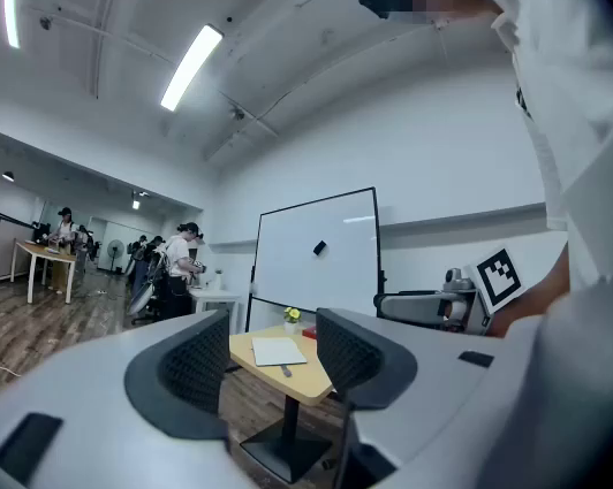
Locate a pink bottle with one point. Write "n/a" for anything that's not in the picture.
n/a

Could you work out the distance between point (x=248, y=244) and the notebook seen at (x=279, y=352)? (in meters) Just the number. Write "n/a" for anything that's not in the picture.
1.94

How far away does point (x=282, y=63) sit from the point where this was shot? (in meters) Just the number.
1.43

